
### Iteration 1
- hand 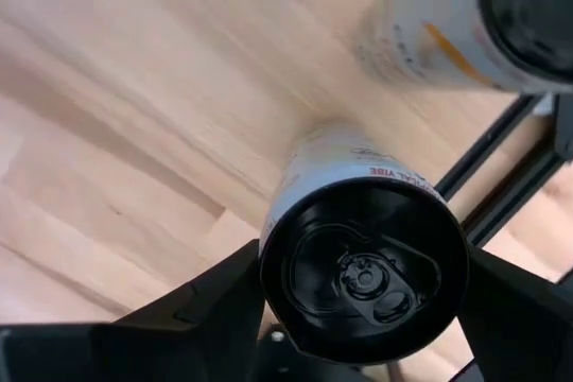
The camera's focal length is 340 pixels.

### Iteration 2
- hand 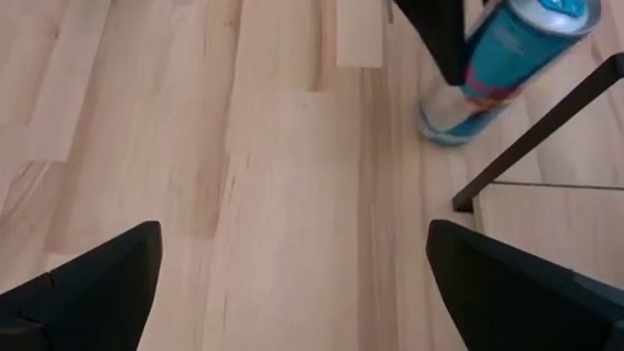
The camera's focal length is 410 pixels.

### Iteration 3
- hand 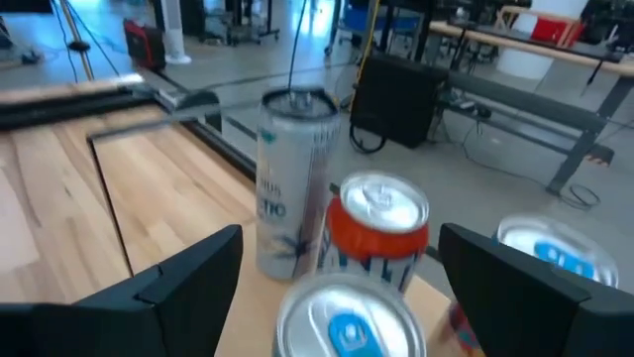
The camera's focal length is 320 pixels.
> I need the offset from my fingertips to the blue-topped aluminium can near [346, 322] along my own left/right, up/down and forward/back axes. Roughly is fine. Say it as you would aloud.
Zero centimetres right, three centimetres down and one centimetre back
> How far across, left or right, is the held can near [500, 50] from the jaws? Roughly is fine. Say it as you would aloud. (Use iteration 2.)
Thirteen centimetres right
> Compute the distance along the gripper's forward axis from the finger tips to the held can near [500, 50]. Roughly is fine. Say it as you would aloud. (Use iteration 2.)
Fifteen centimetres
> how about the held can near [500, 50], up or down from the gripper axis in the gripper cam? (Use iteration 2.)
Up
